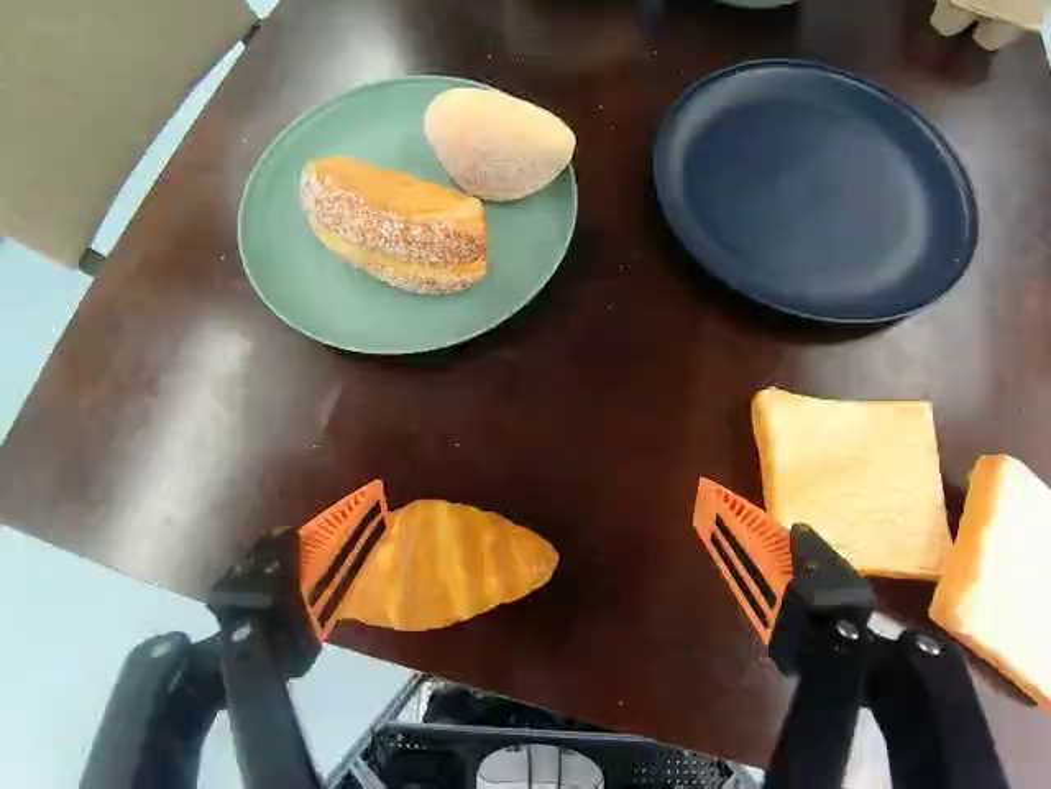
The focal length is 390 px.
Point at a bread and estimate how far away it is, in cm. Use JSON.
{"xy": [411, 230], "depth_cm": 24.0}
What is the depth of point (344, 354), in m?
0.280
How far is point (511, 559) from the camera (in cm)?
21.5
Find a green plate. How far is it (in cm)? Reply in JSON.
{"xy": [316, 291], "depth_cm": 28.3}
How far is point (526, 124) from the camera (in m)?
0.274
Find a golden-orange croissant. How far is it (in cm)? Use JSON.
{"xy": [447, 562], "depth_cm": 20.5}
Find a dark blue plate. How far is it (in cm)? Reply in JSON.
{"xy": [808, 188], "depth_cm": 31.4}
